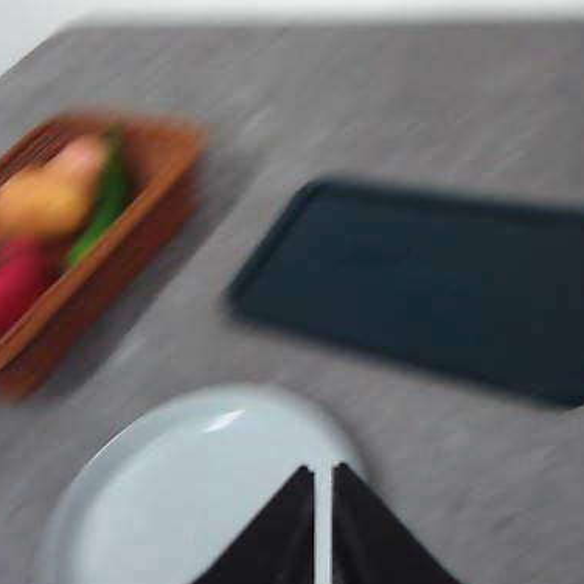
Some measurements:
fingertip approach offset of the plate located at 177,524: 234 millimeters
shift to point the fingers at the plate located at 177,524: Left: 83 millimeters, then down: 187 millimeters
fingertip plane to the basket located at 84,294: 382 millimeters
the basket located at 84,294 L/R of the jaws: Left
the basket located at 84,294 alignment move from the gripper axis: Left: 173 millimeters, then down: 97 millimeters
